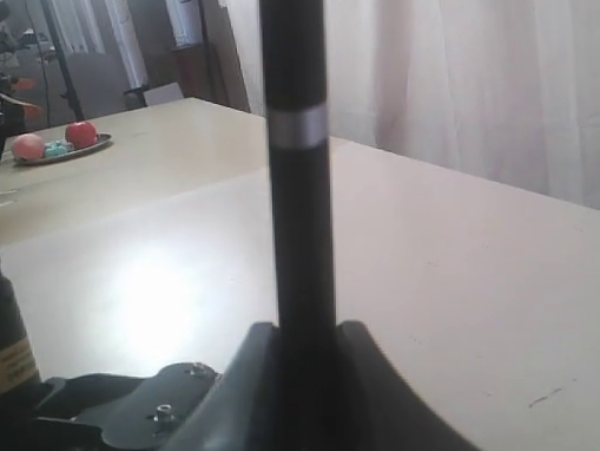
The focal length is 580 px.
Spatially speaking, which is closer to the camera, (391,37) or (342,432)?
(342,432)

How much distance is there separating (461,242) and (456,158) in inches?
16.64

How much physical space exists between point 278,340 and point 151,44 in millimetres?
3423

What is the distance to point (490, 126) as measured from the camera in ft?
2.99

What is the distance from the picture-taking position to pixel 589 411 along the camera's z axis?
1.212 feet

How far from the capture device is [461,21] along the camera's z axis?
0.89 meters

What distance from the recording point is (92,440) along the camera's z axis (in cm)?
24.4

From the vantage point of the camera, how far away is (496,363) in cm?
43.0

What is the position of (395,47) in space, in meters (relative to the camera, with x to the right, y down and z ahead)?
(0.178, -0.332, 1.082)

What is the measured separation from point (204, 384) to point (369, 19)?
39.37 inches

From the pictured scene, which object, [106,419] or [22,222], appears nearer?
[106,419]

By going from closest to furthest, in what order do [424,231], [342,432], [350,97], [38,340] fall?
[342,432]
[38,340]
[424,231]
[350,97]

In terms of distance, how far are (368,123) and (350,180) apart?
0.39 meters

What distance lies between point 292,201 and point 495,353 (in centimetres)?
39.2

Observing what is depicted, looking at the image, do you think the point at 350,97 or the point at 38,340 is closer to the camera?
the point at 38,340

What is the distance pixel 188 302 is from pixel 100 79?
3.04 meters

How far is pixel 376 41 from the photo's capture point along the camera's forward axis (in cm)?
113.5

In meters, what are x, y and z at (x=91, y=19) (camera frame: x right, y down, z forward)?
(-1.275, -1.258, 3.544)

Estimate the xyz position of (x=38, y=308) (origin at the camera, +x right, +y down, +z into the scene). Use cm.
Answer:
(-30.4, 9.6, 68.0)

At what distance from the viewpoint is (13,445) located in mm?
245

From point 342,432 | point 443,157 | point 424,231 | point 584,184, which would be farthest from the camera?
point 443,157

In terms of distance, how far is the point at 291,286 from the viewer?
0.316ft

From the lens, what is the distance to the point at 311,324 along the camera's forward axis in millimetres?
98
